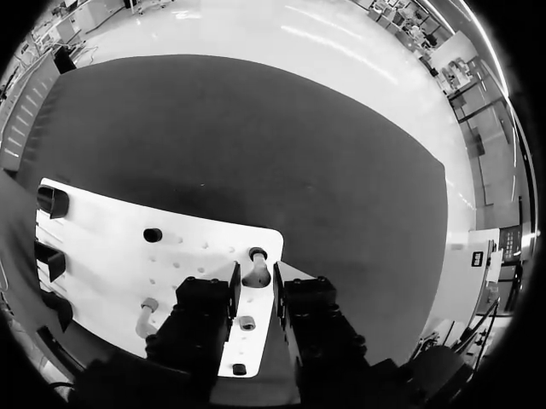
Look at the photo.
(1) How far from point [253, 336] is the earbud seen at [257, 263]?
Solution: approx. 8.2 centimetres
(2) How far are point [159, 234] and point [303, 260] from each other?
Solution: approx. 11.9 centimetres
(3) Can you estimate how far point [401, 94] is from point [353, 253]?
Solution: approx. 24.1 centimetres
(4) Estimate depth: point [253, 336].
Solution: approx. 12.3 centimetres
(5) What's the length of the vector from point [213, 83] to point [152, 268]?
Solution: approx. 18.4 centimetres
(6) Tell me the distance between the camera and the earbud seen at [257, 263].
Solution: approx. 10.6 centimetres
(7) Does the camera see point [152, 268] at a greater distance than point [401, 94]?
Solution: no
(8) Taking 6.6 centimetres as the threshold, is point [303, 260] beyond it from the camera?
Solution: yes
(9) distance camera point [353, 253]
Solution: approx. 16.0 centimetres
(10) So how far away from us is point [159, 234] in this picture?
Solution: approx. 11.6 centimetres
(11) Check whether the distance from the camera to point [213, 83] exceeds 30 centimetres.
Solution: no
